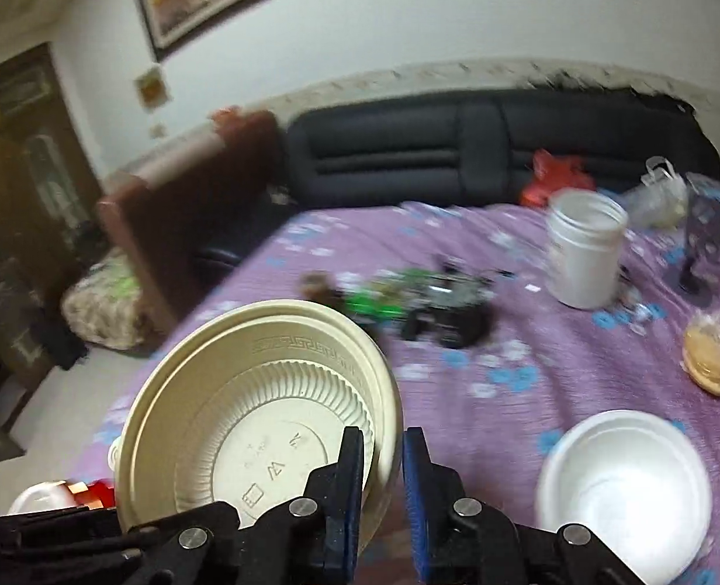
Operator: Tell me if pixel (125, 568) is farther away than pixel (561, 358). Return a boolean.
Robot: False
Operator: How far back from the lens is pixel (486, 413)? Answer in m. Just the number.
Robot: 0.270
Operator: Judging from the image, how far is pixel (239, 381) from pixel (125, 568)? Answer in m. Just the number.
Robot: 0.125
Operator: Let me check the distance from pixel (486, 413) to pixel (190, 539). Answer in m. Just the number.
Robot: 0.259
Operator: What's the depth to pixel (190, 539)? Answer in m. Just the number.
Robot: 0.059
